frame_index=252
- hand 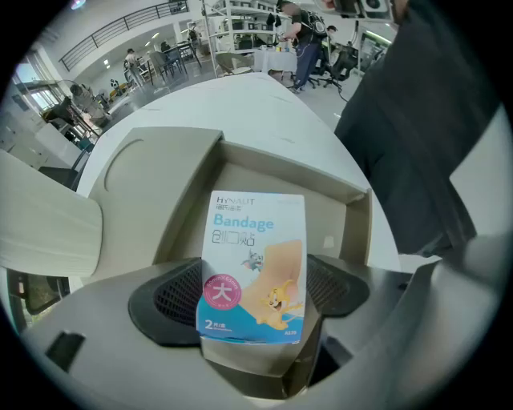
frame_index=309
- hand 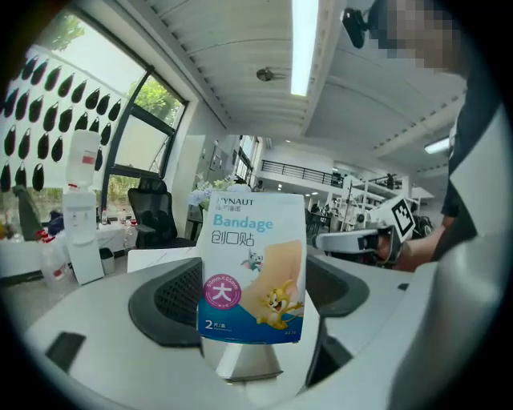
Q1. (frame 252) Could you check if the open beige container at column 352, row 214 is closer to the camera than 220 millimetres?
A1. yes

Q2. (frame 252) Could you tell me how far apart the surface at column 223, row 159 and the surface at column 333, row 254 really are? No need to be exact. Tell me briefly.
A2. Somewhere around 174 millimetres.

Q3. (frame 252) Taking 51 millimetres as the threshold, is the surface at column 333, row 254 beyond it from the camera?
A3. yes

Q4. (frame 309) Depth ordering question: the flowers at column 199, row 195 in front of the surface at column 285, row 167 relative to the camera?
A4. yes

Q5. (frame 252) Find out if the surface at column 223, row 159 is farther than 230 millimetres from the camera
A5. no

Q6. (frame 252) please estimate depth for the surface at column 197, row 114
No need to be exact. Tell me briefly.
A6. About 213 millimetres.

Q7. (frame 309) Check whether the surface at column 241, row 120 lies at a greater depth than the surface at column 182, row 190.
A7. yes

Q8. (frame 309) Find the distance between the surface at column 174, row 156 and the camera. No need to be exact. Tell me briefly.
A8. It's about 1746 millimetres away.

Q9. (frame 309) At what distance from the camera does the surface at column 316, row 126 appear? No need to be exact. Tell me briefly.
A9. About 2215 millimetres.

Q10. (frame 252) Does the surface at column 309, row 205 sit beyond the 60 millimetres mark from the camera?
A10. yes

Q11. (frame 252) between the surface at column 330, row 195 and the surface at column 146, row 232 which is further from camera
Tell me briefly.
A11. Looks like the surface at column 330, row 195.

